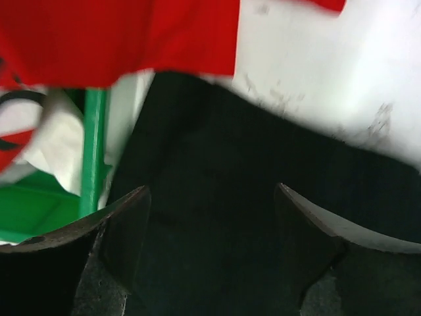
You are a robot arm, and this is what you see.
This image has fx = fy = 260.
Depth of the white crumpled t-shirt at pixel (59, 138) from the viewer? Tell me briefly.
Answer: 19.4 cm or so.
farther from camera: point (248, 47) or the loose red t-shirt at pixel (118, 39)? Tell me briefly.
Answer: Point (248, 47), I'd say.
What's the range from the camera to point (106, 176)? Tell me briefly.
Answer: It's 23.4 cm away.
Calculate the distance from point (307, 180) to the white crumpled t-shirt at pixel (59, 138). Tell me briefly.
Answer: Straight line: 22.8 cm.
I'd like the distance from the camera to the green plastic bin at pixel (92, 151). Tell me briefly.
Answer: Approximately 18.9 cm.
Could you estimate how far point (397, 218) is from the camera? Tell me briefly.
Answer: 28.3 cm from the camera.
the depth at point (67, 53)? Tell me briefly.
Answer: Close to 14.5 cm.
